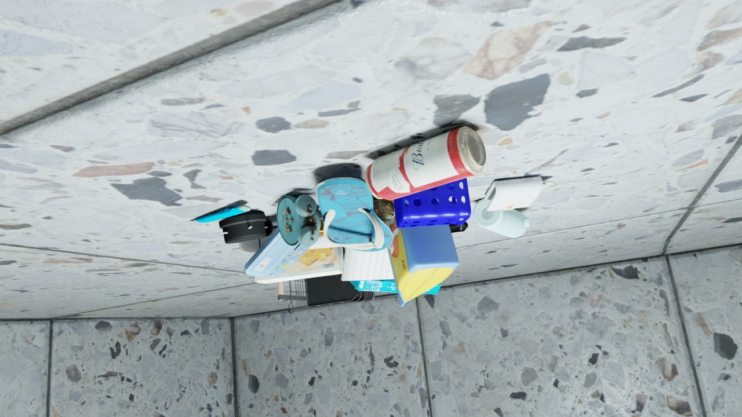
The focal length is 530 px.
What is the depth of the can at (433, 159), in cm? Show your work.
Edge pixels: (368, 187), (484, 145)
Real size across the view ≈ 17.3 cm
Size in pixels = √((484 - 368)² + (187 - 145)²) = 123 px
Distance from the camera = focal length · real size / size in pixels = 530 · 17.3 / 123 = 74.5 cm
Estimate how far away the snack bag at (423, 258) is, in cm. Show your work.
Edge pixels: (402, 228), (402, 304)
Real size across the view ≈ 15.4 cm
Size in pixels = 304 - 228 = 76 px
Distance from the camera = focal length · real size / size in pixels = 530 · 15.4 / 76 = 107.4 cm
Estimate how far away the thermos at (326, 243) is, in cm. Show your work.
Edge pixels: (238, 247), (329, 239)
Real size across the view ≈ 20.0 cm
Size in pixels = √((329 - 238)² + (247 - 239)²) = 91 px
Distance from the camera = focal length · real size / size in pixels = 530 · 20.0 / 91 = 116.5 cm
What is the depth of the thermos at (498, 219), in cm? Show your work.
Edge pixels: (472, 209), (527, 228)
Real size across the view ≈ 12.9 cm
Size in pixels = √((527 - 472)² + (228 - 209)²) = 58 px
Distance from the camera = focal length · real size / size in pixels = 530 · 12.9 / 58 = 117.9 cm
